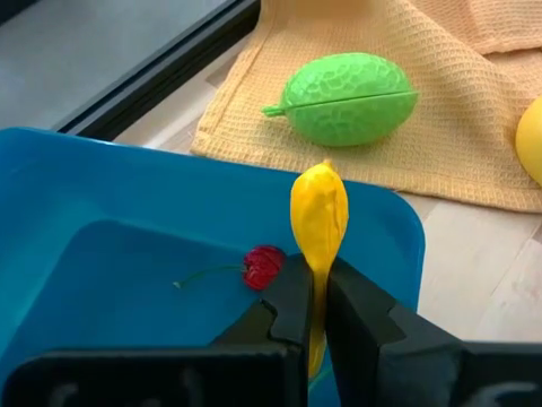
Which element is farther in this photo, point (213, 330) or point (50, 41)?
point (50, 41)

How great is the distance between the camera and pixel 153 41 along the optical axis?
1.788 meters

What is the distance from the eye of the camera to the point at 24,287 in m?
0.194

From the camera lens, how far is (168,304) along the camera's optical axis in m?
0.186

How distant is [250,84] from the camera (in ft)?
0.822

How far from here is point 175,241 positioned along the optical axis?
0.661 ft

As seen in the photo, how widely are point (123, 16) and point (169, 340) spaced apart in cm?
215.5

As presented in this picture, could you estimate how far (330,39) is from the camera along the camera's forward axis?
0.257 metres

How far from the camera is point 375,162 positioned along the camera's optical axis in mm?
206

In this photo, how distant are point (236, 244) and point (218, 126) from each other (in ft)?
0.274

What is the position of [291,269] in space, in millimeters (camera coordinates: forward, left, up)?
(93, -5, -17)

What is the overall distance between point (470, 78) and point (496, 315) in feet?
0.401

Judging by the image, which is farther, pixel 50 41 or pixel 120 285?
pixel 50 41

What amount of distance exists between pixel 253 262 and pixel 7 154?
124 millimetres

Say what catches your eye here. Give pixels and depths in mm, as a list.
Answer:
- cherry (262, 268): 177 mm
- yellow fruit (318, 215): 92 mm
- blue tub (51, 226): 203 mm

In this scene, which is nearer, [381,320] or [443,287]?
[381,320]

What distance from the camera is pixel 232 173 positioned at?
0.139 metres

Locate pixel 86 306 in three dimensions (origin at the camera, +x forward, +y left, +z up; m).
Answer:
(0.191, 0.096, -0.054)
